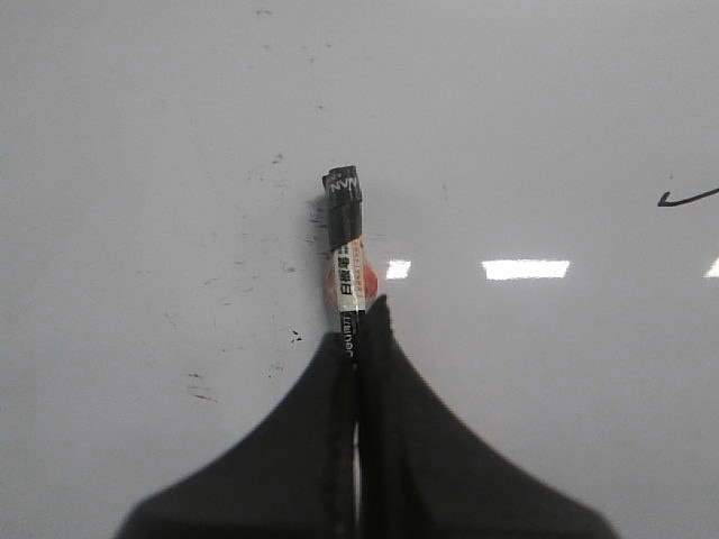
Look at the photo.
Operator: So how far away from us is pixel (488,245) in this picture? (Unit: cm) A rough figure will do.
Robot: ~33 centimeters
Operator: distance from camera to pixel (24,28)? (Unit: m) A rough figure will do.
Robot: ~0.34 meters
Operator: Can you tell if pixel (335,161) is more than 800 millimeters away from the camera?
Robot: no
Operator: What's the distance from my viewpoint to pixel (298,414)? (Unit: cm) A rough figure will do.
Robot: ~8 centimeters
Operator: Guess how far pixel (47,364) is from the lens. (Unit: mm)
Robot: ~318 millimeters
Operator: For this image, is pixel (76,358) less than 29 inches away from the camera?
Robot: yes
